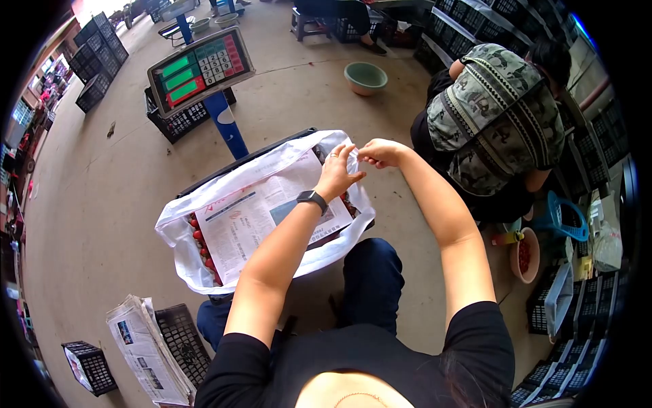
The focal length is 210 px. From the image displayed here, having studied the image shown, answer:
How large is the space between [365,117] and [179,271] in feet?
3.813

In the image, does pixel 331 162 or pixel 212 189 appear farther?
pixel 212 189

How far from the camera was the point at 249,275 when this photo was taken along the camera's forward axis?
291mm

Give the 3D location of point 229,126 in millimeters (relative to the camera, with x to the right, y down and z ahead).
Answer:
(-271, -256, 563)

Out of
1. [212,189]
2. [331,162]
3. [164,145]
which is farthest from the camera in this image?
[164,145]

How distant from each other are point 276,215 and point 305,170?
0.149 metres

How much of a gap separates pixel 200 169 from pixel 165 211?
545 mm

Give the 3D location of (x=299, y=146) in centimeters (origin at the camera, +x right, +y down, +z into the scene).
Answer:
(-5.2, -17.7, 56.1)

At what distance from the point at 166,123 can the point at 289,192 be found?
1.051 meters

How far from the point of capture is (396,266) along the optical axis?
533 mm

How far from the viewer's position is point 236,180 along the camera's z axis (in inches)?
20.93

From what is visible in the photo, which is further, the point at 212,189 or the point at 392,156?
the point at 212,189

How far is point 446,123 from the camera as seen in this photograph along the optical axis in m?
0.533

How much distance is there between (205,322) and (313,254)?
15.19 inches

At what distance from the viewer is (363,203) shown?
1.474 ft

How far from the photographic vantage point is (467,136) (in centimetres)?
47.7

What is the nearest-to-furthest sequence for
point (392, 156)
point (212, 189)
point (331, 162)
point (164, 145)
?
point (392, 156) → point (331, 162) → point (212, 189) → point (164, 145)

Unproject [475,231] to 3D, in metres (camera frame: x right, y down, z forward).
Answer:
(0.255, 0.035, 0.267)

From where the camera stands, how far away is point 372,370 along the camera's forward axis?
20.0cm

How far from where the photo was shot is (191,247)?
470mm

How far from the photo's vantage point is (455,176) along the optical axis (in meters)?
0.580

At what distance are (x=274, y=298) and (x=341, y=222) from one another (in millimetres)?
301
